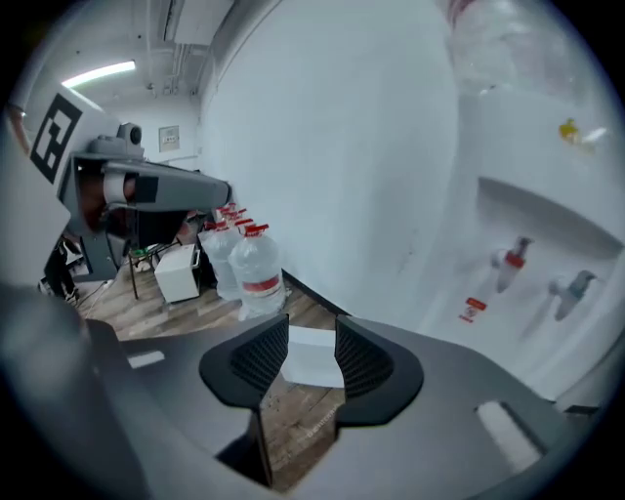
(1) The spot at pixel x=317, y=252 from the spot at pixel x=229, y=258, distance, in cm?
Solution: 44.8
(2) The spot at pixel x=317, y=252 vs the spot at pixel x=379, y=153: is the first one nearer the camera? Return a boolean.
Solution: false
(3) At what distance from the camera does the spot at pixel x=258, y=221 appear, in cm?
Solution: 114.8
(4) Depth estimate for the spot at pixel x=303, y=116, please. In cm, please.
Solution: 53.0
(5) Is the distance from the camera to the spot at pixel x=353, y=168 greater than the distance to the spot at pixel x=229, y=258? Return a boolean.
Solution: false
